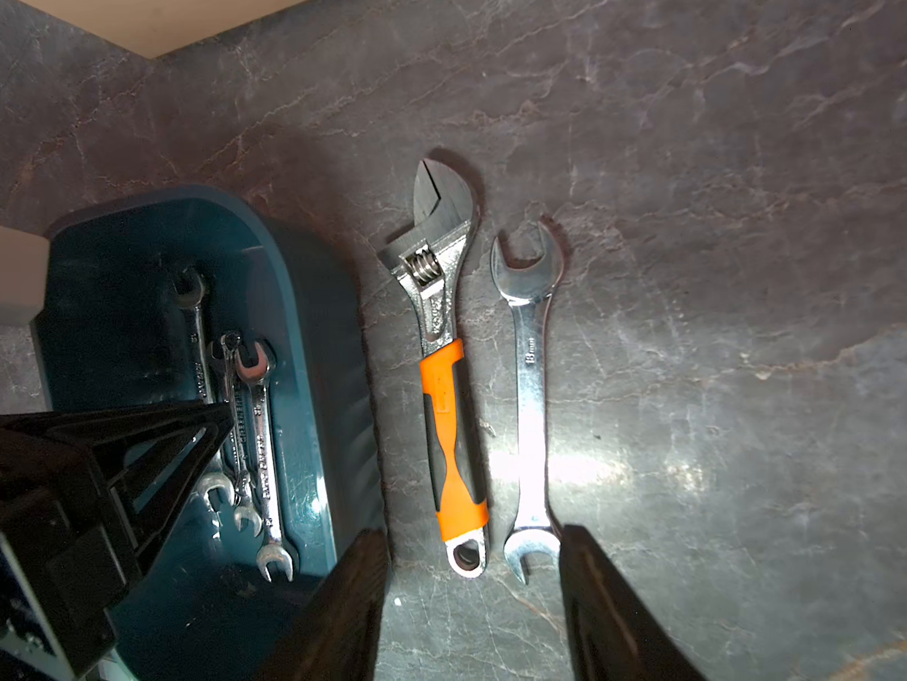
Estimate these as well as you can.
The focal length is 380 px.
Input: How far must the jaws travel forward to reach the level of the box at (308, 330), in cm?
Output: 7.8 cm.
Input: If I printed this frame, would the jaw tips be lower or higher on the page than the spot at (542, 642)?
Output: Higher.
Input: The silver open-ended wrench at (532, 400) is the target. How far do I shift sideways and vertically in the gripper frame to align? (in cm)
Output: Right by 3.1 cm, down by 2.5 cm.
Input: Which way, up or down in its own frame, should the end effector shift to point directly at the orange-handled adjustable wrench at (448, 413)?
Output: Down.
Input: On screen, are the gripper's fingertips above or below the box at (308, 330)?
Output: Below.
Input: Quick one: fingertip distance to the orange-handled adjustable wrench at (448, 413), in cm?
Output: 10.1 cm.
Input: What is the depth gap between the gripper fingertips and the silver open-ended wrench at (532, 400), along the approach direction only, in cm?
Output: 9.5 cm.
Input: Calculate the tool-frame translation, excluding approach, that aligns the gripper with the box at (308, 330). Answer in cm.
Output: Left by 6.7 cm, up by 2.0 cm.
